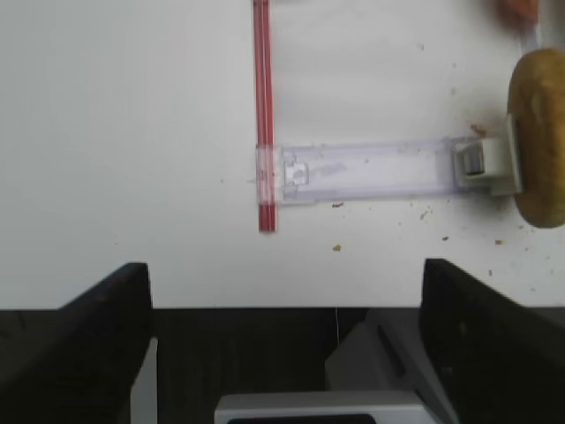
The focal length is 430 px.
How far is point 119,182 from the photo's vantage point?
0.925 feet

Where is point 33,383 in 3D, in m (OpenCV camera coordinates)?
(-0.038, 0.029, 0.067)

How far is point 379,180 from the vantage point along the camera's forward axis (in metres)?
0.27

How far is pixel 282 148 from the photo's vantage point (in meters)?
0.28

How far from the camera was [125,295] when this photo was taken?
103mm

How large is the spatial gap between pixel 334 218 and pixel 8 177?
0.22 metres

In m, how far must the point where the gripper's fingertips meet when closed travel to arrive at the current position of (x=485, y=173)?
0.15

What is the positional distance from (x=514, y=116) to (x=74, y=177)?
0.26 meters

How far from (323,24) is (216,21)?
7.0 cm

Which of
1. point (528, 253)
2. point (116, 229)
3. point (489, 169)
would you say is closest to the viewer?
point (489, 169)

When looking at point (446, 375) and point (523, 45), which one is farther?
point (523, 45)

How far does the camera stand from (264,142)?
277 millimetres

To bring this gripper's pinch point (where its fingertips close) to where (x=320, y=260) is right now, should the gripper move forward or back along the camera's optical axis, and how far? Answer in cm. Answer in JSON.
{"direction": "forward", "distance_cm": 14.7}

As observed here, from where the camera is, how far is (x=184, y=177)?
0.28m

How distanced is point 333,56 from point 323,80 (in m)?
0.02

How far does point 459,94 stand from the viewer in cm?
26.9

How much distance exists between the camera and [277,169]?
0.900 ft

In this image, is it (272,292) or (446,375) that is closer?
(446,375)

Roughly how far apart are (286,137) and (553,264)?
0.18 meters

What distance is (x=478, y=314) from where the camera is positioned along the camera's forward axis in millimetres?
89

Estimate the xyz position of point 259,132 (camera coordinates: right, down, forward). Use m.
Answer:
(-0.016, -0.038, 0.277)

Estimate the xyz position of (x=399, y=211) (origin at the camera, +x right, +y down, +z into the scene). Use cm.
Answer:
(7.1, 1.2, 26.7)

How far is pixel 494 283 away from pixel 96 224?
250 millimetres

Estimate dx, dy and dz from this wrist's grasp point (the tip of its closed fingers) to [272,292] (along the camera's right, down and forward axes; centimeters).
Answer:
(-0.8, 3.5, 14.8)

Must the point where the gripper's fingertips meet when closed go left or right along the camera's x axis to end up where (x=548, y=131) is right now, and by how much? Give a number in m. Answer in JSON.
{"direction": "right", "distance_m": 0.109}

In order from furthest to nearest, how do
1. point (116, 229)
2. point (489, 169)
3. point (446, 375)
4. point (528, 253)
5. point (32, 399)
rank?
point (116, 229), point (528, 253), point (489, 169), point (446, 375), point (32, 399)

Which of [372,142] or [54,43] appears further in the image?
[54,43]
